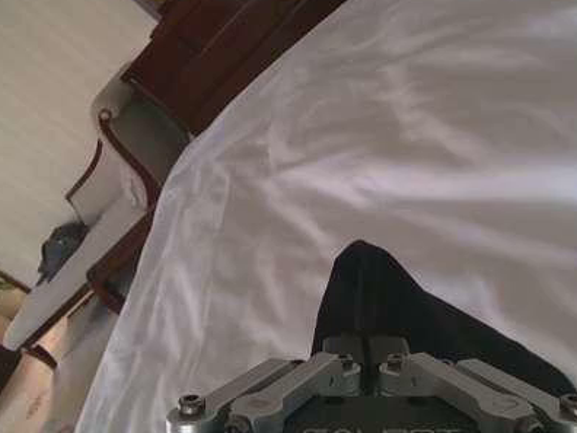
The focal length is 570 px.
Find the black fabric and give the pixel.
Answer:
(378, 290)

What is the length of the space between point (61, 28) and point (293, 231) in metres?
3.192

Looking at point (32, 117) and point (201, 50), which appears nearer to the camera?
point (201, 50)

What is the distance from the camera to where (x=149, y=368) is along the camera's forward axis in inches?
34.66

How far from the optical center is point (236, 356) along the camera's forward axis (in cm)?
68.4

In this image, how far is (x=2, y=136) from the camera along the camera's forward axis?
384.1cm

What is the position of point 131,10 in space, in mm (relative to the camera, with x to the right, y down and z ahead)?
(-903, -1196, 3382)

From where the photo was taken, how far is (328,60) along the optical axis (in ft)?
3.770

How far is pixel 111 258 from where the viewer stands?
6.180ft

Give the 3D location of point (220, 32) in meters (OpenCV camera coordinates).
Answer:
(-0.342, -0.945, 2.963)

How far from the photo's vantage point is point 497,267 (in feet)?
1.481

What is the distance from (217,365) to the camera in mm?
701

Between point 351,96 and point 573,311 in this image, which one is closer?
point 573,311

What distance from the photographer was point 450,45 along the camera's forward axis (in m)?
0.730

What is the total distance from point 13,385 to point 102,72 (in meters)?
2.539

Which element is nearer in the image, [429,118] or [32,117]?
[429,118]

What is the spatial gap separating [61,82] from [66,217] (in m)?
1.007

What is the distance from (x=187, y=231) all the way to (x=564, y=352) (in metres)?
0.876
